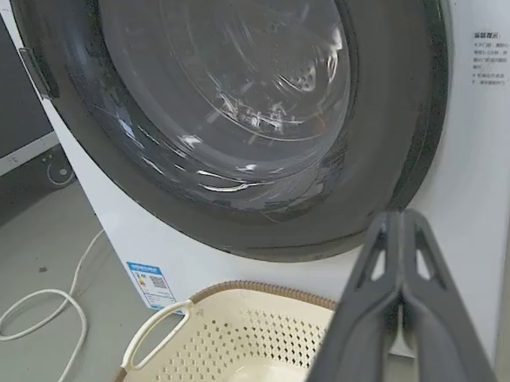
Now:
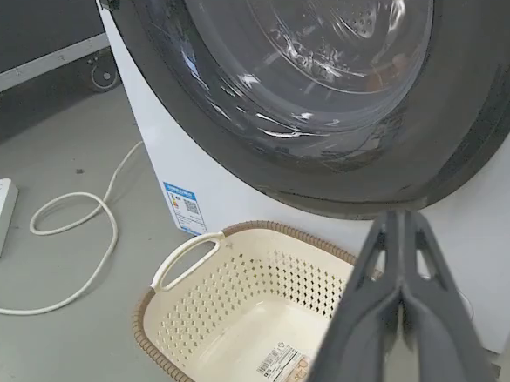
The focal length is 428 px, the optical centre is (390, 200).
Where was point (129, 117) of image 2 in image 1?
[88, 208]
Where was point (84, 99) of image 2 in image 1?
[41, 198]
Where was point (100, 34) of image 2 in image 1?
[50, 131]
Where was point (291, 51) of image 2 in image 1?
[229, 108]
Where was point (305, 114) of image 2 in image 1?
[250, 166]
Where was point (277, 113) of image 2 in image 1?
[221, 168]
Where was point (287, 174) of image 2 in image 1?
[243, 227]
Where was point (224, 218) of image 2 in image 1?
[192, 287]
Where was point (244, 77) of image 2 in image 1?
[185, 139]
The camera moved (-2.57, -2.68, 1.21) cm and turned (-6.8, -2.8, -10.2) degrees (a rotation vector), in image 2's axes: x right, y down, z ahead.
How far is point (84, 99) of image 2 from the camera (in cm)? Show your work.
Match in image 1: (41, 198)
Lens distortion: too large to triangulate
Estimated depth ≈ 124.5 cm
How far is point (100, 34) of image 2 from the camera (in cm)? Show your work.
Match in image 1: (50, 131)
Lens distortion: too large to triangulate
Estimated depth ≈ 116.0 cm
